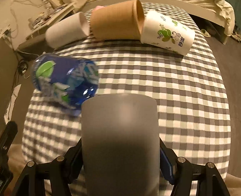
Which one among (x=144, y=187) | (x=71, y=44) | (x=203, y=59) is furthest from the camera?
(x=71, y=44)

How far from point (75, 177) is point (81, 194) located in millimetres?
90

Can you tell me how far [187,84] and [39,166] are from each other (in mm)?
208

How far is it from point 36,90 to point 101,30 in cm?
18.9

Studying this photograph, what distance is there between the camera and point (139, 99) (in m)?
0.078

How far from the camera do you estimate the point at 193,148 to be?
4.32 inches

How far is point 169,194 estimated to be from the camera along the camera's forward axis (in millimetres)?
90

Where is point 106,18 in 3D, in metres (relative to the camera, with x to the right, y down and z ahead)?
(-0.024, -0.135, 0.151)

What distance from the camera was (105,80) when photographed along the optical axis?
0.569ft

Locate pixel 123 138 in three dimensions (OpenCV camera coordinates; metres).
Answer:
(0.002, 0.026, 0.068)

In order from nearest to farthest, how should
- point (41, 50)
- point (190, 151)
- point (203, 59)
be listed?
point (190, 151), point (203, 59), point (41, 50)

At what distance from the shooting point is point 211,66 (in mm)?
153

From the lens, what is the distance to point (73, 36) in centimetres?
21.2

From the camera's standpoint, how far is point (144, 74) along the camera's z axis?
0.166 metres

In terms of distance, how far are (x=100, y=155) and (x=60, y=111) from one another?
132mm

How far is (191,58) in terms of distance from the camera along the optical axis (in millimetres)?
166

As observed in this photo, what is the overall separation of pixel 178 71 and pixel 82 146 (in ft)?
0.562

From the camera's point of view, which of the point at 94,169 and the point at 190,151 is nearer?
the point at 94,169

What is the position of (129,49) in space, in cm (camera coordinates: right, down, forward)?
(1.7, -9.2, 19.4)

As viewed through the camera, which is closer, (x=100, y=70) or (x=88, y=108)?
(x=88, y=108)

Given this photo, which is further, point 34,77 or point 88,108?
point 34,77

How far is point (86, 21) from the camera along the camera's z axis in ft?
0.747

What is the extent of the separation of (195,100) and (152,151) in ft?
0.370
